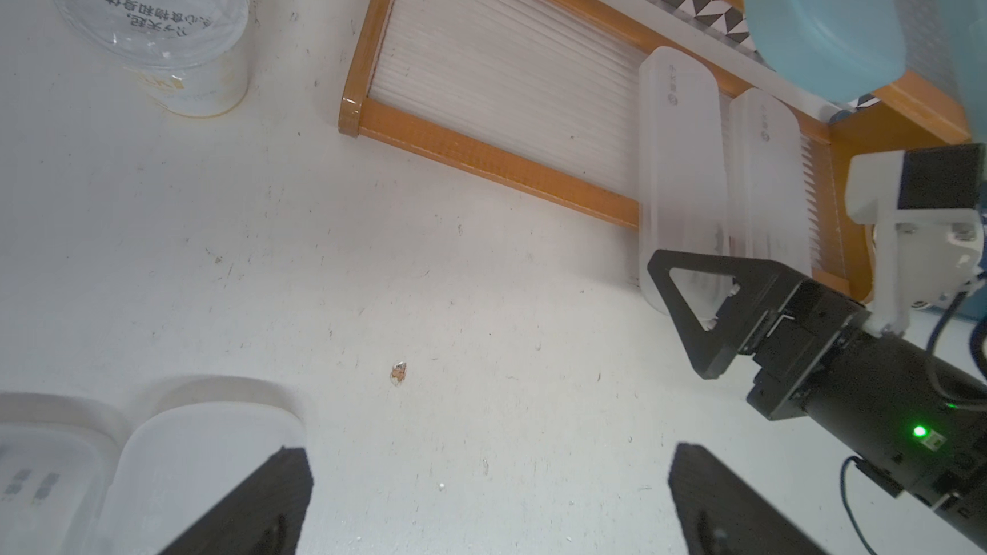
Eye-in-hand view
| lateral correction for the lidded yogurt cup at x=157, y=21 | left |
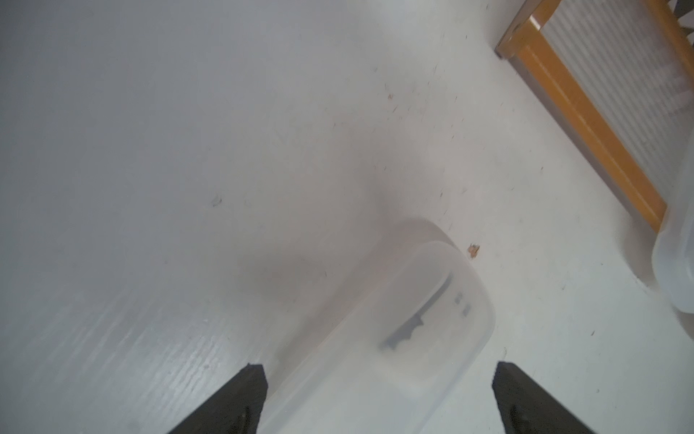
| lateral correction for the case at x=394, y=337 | right |
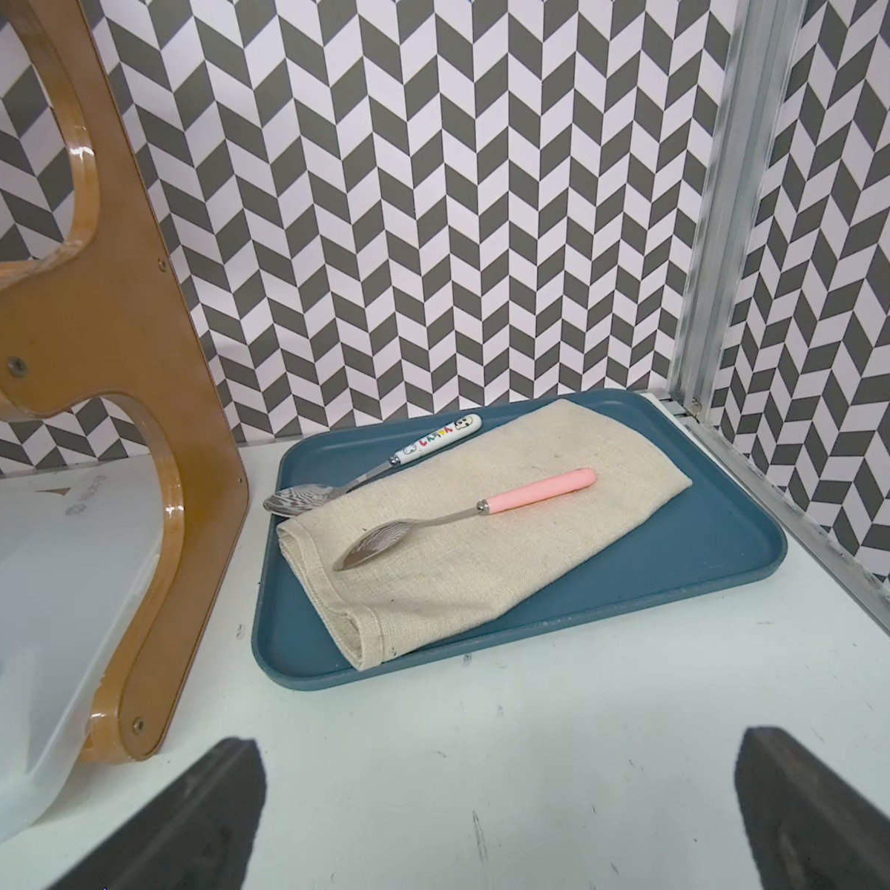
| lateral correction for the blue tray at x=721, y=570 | right |
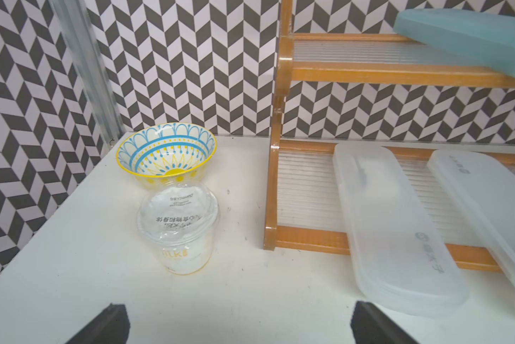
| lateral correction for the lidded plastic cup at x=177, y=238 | left |
